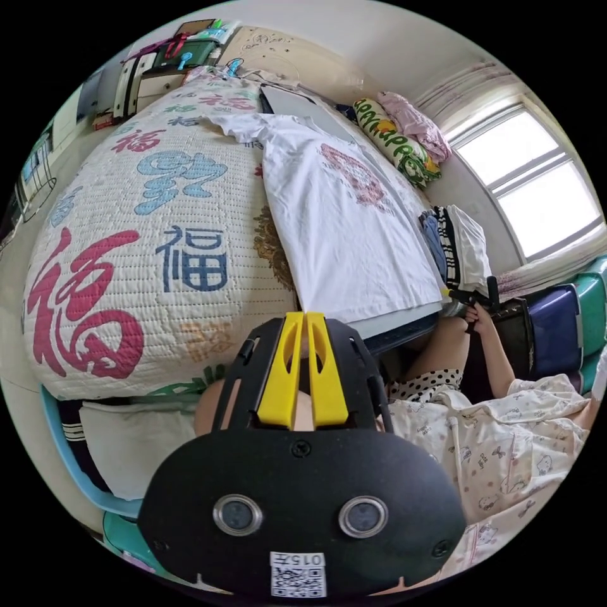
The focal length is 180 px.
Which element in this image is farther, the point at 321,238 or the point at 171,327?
the point at 321,238

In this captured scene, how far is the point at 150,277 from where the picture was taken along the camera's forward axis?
17.7 centimetres

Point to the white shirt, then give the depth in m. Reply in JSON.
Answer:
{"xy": [341, 227], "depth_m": 0.390}

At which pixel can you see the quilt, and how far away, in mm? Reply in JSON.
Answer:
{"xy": [158, 240], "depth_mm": 192}

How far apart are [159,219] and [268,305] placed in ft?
0.762

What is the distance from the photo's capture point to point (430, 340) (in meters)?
0.750

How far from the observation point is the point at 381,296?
400 mm

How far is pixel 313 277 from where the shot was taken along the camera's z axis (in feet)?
1.016

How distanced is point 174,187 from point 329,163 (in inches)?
18.95

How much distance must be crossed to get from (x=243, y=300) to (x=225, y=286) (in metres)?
0.032

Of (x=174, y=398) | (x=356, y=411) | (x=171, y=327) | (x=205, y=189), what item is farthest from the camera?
(x=174, y=398)

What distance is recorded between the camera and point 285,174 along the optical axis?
1.171 feet

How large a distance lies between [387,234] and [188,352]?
1.967 feet

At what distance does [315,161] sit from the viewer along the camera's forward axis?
1.423 feet

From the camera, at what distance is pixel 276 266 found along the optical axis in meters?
0.285

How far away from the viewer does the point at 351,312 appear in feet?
1.114

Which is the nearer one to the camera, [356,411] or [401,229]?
[356,411]

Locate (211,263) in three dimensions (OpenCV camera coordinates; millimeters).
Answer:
(-136, -66, 229)

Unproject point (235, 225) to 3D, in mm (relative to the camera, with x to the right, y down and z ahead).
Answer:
(-123, -147, 274)
